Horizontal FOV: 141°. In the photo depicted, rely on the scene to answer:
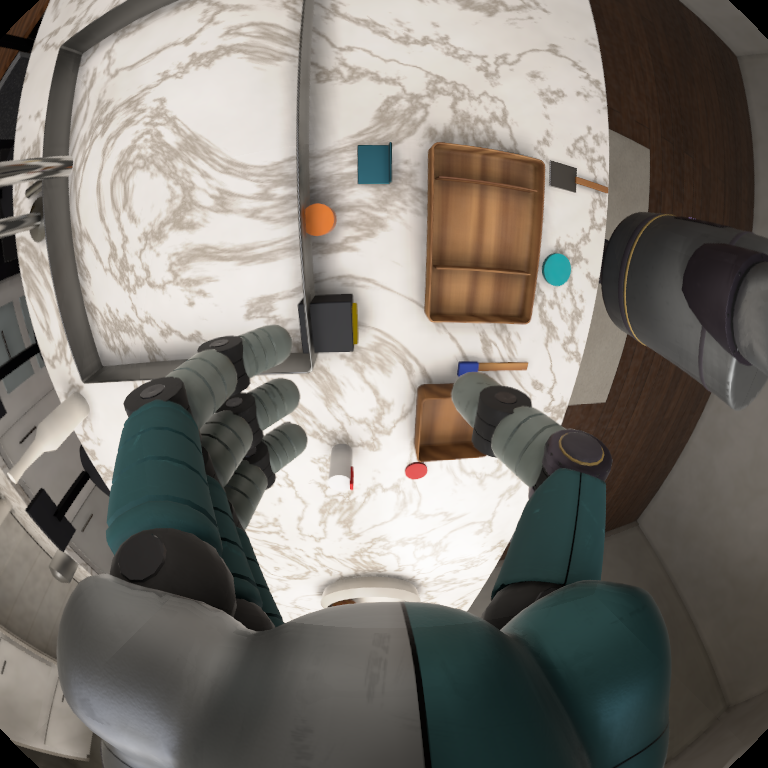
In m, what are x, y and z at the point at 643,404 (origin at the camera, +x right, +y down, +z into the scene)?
(2.040, 0.161, 1.845)

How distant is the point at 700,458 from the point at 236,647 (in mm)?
3946

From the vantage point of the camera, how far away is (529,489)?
0.461 ft

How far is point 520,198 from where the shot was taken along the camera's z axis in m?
0.380

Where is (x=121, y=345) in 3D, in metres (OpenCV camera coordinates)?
(-0.514, -0.075, 0.454)

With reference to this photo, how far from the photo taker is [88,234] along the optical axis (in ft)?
1.110

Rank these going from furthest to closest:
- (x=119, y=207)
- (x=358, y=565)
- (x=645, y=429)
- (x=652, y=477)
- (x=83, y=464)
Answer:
1. (x=652, y=477)
2. (x=645, y=429)
3. (x=83, y=464)
4. (x=358, y=565)
5. (x=119, y=207)

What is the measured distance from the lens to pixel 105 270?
379mm

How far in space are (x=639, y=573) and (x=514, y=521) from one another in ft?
11.251

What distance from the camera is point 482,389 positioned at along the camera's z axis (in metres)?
0.178

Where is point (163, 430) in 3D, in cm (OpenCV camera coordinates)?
(-6.9, 1.4, 7.9)

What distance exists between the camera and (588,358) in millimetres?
1600

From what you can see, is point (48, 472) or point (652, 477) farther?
point (652, 477)

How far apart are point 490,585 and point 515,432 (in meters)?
3.251

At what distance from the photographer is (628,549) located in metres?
2.541

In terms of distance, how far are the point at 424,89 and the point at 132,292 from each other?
1.888ft

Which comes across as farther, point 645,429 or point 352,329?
point 645,429

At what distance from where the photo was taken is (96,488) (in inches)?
61.25

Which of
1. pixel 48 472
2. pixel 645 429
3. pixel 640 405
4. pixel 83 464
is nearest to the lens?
pixel 83 464

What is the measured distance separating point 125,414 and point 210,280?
1.324ft

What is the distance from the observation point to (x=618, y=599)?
38 millimetres

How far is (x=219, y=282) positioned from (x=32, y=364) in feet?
6.734
